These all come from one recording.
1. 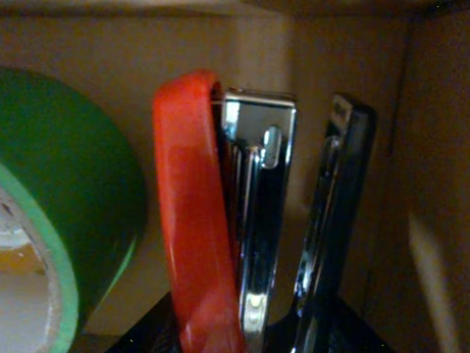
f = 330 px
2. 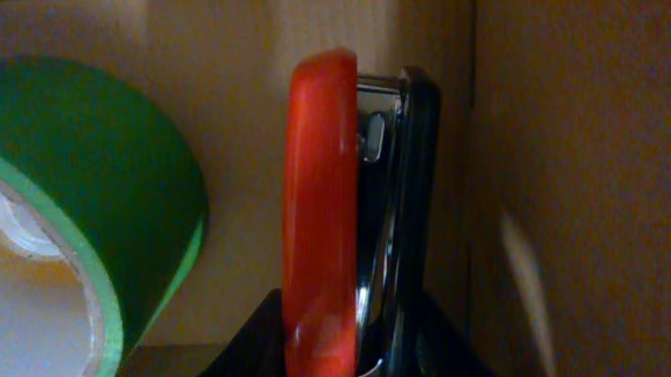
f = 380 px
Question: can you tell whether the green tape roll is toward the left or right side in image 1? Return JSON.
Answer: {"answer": "left"}

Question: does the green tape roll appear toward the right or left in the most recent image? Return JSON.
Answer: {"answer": "left"}

